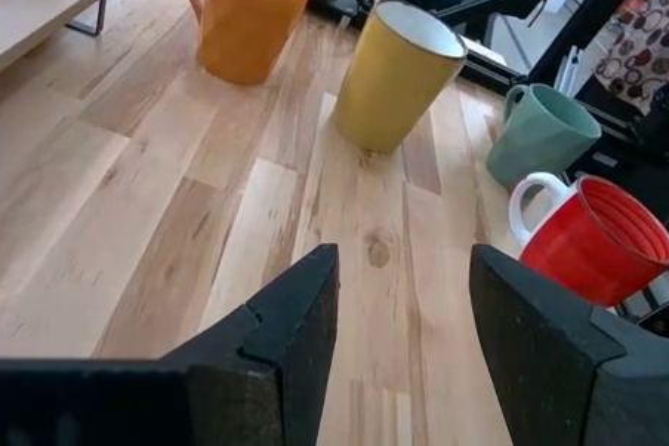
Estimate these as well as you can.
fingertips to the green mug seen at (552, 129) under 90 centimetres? yes
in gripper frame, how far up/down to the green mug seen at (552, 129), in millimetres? down by 57 millimetres
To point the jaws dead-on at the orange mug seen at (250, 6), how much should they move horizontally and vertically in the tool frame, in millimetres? left by 108 millimetres, then up by 58 millimetres
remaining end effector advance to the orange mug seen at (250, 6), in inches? about 12.8 inches
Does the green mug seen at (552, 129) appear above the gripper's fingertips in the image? yes
